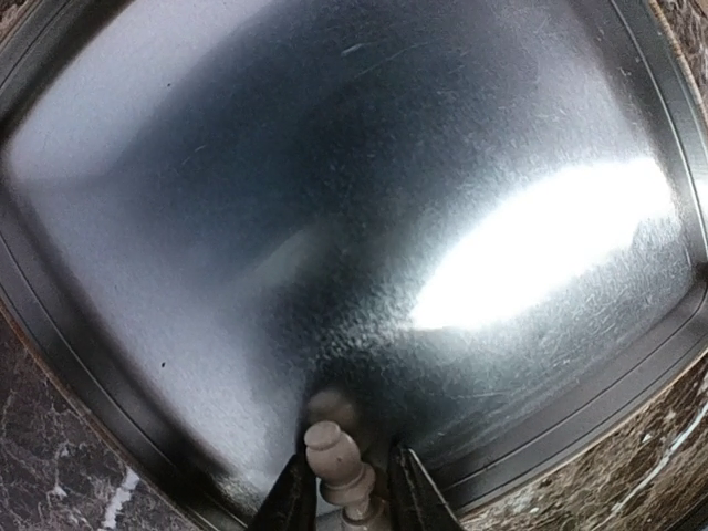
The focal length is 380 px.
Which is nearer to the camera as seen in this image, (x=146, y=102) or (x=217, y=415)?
(x=146, y=102)

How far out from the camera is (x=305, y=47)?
6.7 centimetres

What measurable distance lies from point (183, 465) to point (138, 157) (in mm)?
86

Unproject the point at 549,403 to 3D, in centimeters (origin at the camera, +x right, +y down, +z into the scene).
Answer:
(5.5, 3.7, 8.7)

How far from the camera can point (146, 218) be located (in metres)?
0.076

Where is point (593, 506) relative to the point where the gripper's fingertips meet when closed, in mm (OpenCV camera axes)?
(92, 37, 10)

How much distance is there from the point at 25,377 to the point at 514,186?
153mm

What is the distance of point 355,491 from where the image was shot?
0.083 meters

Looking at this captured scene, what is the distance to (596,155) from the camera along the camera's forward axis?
7.1cm

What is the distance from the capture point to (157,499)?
0.102m

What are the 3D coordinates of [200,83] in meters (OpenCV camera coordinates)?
(-0.030, -0.038, 0.069)

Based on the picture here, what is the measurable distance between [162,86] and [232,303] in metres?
0.051

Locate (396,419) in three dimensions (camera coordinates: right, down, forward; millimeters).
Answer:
(13, 38, 89)

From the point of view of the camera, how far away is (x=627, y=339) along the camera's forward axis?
82 millimetres

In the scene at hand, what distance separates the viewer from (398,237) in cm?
7.8

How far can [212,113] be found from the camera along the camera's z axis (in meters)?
0.071

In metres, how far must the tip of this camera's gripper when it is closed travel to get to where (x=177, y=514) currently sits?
0.070

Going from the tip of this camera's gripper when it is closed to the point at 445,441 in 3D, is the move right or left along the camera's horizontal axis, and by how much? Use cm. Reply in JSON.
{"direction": "right", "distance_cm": 2.4}

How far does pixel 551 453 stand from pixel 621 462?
4.1cm

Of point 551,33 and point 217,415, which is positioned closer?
point 551,33

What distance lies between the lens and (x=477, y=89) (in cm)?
6.9

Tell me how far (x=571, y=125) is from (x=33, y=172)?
131 millimetres

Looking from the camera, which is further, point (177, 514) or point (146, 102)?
point (177, 514)

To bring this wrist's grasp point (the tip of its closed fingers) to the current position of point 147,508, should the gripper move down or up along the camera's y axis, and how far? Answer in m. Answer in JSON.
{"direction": "down", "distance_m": 0.032}
